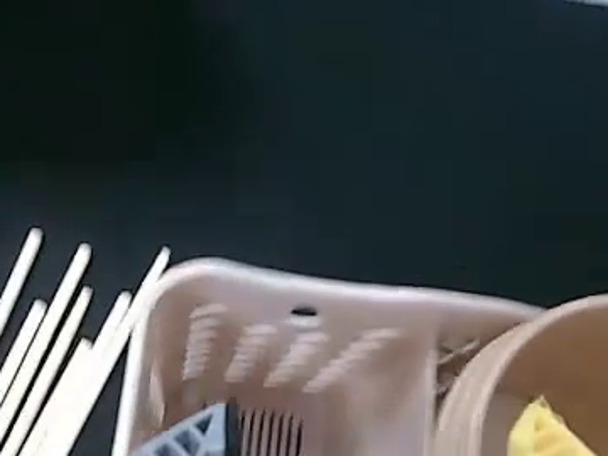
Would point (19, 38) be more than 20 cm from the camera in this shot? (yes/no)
yes
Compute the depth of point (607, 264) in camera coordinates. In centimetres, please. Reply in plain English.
The depth is 38.3 cm.
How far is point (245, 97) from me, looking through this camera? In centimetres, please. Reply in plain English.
The depth is 37.5 cm.
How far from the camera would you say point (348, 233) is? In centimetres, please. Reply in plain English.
That's 36.2 cm.
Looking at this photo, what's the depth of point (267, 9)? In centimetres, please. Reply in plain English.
Estimated at 39.3 cm.
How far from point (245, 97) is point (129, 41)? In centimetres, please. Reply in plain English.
About 6.1 cm.
